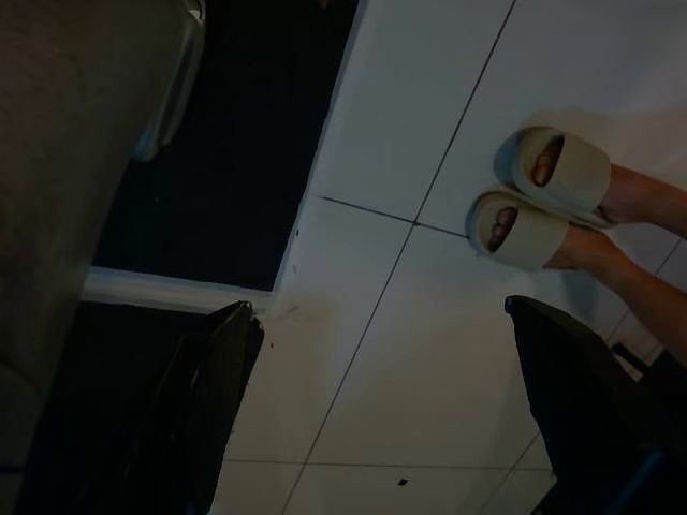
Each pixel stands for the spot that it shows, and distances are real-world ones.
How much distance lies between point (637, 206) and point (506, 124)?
0.771 feet

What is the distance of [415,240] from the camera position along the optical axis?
0.69m

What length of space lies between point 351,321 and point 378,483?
429mm

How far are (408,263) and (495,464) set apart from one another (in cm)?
55.5

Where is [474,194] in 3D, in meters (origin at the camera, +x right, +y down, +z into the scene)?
(0.203, -0.090, 0.670)

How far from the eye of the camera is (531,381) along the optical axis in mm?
96

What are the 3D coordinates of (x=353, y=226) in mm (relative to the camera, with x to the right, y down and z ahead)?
(15, -39, 651)

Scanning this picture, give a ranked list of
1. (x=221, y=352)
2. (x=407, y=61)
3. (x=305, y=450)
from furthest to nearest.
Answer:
(x=305, y=450) > (x=407, y=61) > (x=221, y=352)

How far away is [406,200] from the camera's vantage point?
653 millimetres

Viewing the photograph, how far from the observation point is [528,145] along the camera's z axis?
0.61 metres

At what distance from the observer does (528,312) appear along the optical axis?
0.10 metres

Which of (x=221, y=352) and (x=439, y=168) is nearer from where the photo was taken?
(x=221, y=352)

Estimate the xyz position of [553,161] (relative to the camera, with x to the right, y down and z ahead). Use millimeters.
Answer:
(296, -130, 612)

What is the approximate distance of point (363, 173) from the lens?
24.12 inches

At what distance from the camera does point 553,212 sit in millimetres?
672

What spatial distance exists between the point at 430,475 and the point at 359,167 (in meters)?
0.71

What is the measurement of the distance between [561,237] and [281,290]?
438 millimetres

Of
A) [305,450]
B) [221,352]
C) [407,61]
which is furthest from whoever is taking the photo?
[305,450]

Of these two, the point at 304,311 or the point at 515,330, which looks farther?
the point at 304,311

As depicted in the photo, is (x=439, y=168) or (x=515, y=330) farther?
(x=439, y=168)

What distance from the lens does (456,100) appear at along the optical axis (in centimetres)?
60.8

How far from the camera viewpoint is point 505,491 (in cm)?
100.6
